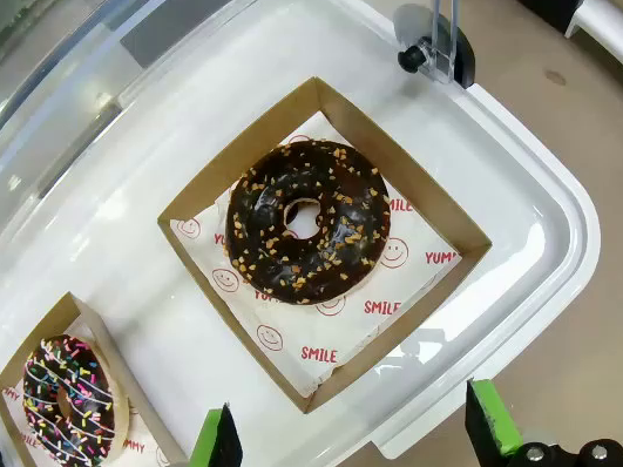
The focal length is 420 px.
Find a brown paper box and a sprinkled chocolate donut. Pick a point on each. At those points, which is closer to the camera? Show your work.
Brown paper box: at (313, 96), depth ~ 24.1 cm
Sprinkled chocolate donut: at (313, 270), depth ~ 21.0 cm
Compare the depths: 21.0 < 24.1
Closer to the camera: sprinkled chocolate donut
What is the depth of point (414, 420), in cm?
20.7
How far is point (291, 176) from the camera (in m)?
0.224
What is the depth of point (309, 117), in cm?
24.7
